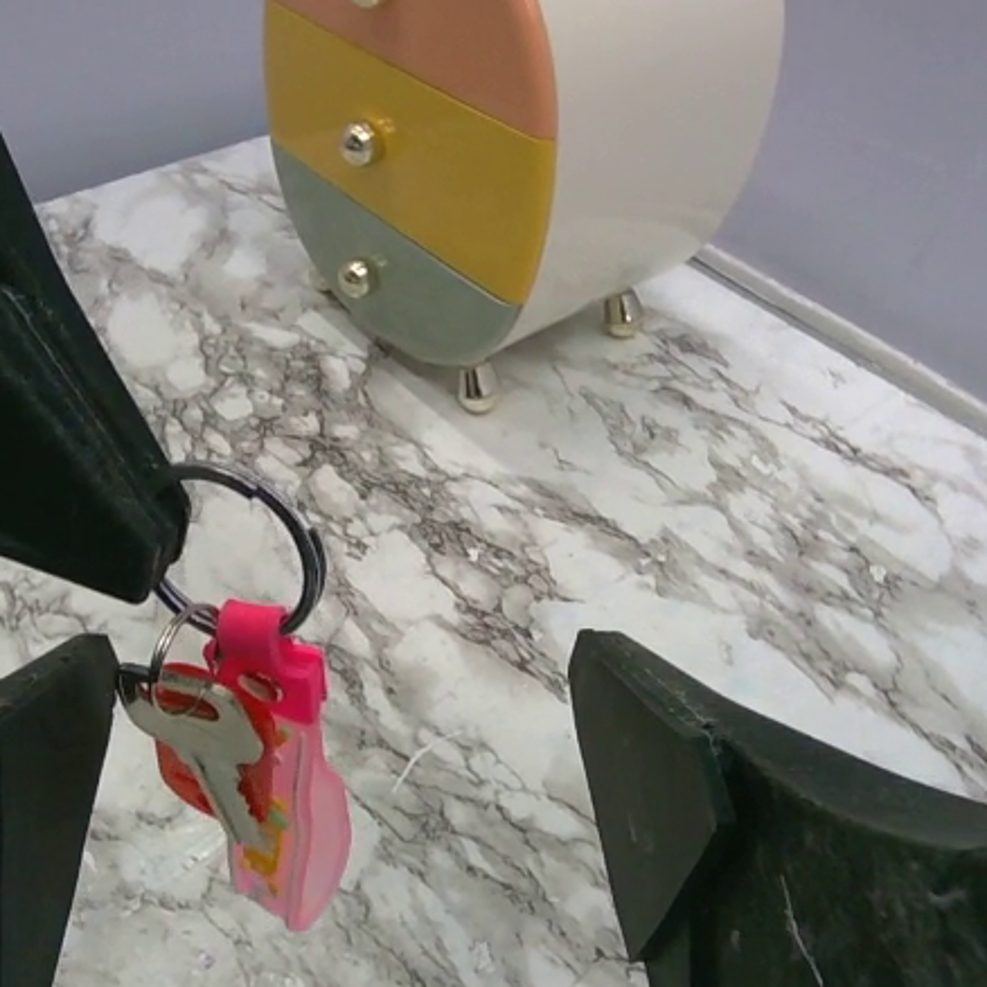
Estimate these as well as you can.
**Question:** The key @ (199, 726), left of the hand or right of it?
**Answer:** left

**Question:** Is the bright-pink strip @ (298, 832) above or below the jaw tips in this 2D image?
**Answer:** below

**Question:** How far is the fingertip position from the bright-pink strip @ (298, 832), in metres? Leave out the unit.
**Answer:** 0.037

